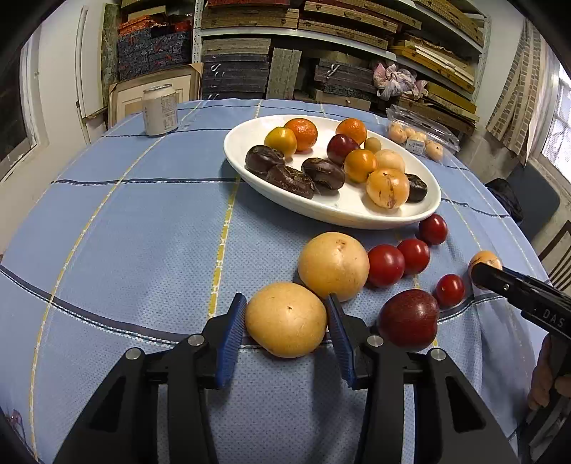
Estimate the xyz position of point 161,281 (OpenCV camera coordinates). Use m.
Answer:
(-0.088, 0.027, 0.136)

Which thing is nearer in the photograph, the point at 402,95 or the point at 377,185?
the point at 377,185

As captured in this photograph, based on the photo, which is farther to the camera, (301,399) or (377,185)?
(377,185)

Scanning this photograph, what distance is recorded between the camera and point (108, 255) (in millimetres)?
141

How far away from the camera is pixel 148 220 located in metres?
0.172

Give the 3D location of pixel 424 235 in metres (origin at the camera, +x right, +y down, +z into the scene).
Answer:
(0.137, -0.008, 0.189)

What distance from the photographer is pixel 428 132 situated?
369 mm

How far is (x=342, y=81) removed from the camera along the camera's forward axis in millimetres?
1005

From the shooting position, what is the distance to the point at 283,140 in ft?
0.723

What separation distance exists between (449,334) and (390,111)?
45.7cm

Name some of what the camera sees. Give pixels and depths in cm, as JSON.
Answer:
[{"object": "dark red plum", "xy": [409, 319], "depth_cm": 10.4}, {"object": "white can", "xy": [160, 108], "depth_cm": 26.9}, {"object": "pale yellow fruit", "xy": [285, 319], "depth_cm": 10.0}, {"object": "white oval plate", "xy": [250, 135], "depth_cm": 25.3}]

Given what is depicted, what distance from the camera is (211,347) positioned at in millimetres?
75

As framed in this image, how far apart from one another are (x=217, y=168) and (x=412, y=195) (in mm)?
222

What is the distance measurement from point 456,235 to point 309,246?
21.2 cm

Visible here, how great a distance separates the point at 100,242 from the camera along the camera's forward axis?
147 mm

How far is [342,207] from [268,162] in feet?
0.266

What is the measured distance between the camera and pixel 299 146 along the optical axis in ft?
0.829

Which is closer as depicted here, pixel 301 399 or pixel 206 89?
pixel 301 399
